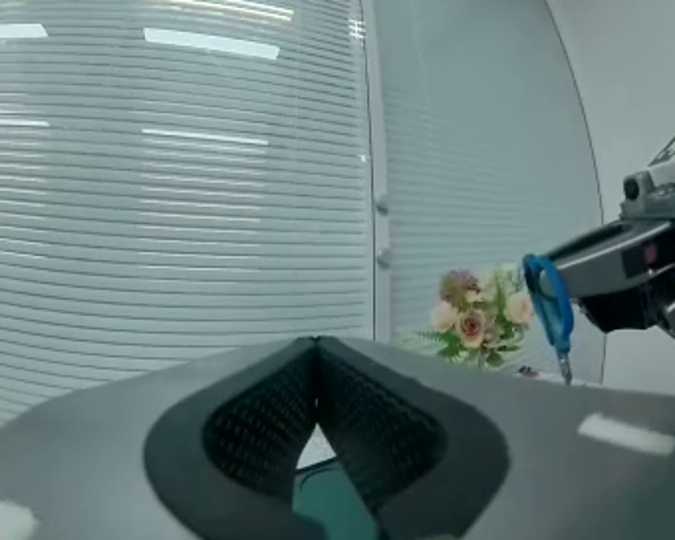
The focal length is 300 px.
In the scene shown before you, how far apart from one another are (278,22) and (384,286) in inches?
24.33

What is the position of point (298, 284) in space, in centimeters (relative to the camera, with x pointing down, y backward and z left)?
(2.9, -56.3, 7.2)

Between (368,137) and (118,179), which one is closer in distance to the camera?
(118,179)

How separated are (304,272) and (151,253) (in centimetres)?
27.4

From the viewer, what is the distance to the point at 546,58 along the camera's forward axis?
91.0cm

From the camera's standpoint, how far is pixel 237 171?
1.649ft

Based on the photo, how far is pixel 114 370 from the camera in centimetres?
44.6

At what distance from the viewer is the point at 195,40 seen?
17.33 inches

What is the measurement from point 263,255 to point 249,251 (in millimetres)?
26

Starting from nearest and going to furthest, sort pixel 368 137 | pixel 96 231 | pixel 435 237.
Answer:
1. pixel 96 231
2. pixel 368 137
3. pixel 435 237

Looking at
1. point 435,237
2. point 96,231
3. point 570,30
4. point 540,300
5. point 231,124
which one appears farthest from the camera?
point 570,30

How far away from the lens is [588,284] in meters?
0.173

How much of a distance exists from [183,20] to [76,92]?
261 millimetres

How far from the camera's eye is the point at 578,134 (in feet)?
3.204

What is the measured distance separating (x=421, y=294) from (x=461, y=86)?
0.584 meters

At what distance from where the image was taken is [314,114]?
55.1cm

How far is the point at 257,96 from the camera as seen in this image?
0.502m

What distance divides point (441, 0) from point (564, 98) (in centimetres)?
69.2

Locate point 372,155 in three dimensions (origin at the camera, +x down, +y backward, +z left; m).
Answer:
(-0.232, -0.582, -0.074)

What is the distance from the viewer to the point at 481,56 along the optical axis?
0.740 meters

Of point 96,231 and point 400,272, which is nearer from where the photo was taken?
point 96,231

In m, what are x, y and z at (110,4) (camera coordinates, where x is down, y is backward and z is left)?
(-0.513, -0.355, 0.472)

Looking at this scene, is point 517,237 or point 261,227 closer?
point 261,227
